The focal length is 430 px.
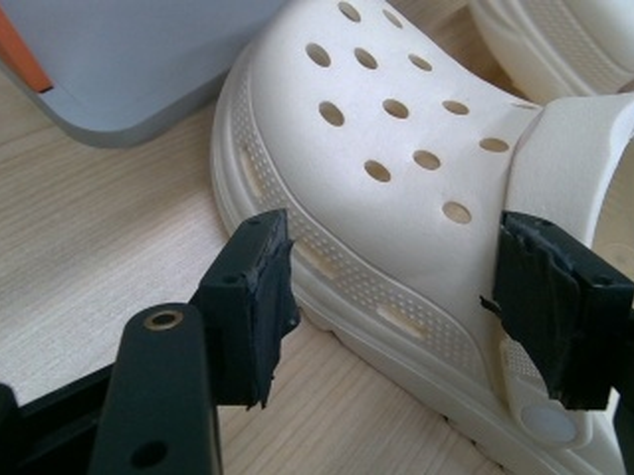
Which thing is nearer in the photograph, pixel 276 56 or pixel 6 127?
pixel 276 56

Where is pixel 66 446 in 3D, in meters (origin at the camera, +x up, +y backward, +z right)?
(-0.029, -0.063, -0.035)

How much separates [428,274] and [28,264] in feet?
0.458

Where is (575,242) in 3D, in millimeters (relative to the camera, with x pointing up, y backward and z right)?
(-1, -79, 50)

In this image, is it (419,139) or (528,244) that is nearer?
(528,244)

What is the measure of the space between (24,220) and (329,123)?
0.118m

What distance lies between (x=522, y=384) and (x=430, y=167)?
0.222 feet

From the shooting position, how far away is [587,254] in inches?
2.94

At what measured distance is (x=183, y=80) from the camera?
0.192 metres

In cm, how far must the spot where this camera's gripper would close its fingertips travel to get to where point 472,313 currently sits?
3.9

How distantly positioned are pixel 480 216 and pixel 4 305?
15.9cm

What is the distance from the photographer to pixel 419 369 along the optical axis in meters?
0.154

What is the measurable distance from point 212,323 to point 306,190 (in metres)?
0.073

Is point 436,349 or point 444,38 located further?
point 444,38

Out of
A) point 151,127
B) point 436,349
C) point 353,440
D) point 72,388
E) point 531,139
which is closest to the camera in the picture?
point 72,388

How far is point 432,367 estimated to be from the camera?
0.148 metres

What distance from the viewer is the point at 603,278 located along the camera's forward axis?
0.220ft

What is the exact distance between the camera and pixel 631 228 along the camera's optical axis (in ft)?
0.494

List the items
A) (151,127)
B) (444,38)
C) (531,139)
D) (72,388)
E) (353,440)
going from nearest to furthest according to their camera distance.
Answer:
(72,388), (531,139), (353,440), (151,127), (444,38)

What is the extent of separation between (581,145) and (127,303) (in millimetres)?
158

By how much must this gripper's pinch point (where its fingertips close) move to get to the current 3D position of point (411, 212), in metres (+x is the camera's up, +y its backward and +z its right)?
(0.010, -0.019, 0.010)

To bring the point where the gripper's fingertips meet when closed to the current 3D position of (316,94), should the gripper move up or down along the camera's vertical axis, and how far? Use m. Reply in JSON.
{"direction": "up", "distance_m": 0.049}

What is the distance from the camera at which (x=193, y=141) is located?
7.62 inches

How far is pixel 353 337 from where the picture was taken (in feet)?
0.531

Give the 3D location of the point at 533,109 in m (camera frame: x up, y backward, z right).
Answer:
(0.043, -0.138, 0.072)

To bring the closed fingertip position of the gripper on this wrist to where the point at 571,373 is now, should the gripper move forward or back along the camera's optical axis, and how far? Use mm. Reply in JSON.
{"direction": "back", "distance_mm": 39}

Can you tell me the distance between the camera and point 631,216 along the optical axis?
0.485 feet
